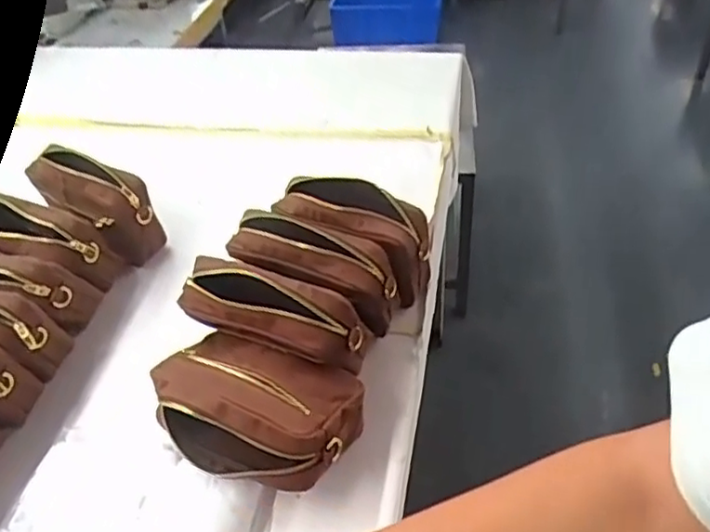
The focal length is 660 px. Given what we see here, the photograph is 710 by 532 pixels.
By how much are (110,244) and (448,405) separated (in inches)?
57.51

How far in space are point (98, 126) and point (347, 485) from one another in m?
0.74

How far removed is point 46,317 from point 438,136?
61.3 cm

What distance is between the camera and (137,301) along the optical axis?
0.84 m

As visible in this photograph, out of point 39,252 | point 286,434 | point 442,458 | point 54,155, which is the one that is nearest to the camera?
point 286,434

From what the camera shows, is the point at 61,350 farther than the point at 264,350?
Yes

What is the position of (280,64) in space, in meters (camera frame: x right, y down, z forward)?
(-0.135, -0.365, 1.197)

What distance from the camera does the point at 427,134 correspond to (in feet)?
3.39

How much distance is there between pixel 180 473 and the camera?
0.60 m

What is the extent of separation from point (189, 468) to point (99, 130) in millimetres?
675

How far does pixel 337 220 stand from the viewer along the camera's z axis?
2.305ft

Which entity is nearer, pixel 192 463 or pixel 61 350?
pixel 192 463

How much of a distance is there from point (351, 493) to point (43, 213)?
1.536 feet

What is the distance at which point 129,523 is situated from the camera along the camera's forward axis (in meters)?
0.57

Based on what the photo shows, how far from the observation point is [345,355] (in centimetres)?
66.1

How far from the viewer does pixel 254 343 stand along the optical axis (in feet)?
2.15

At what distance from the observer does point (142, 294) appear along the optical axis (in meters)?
0.85

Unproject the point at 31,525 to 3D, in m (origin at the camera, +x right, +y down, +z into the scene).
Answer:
(-0.293, 0.235, 0.598)

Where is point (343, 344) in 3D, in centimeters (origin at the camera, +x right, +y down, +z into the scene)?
(-1.1, 7.7, 64.2)

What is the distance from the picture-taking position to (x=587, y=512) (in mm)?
369

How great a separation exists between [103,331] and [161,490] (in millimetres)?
274

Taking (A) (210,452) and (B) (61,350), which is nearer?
(A) (210,452)

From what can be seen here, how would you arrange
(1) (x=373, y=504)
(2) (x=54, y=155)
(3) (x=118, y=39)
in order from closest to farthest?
1. (1) (x=373, y=504)
2. (2) (x=54, y=155)
3. (3) (x=118, y=39)
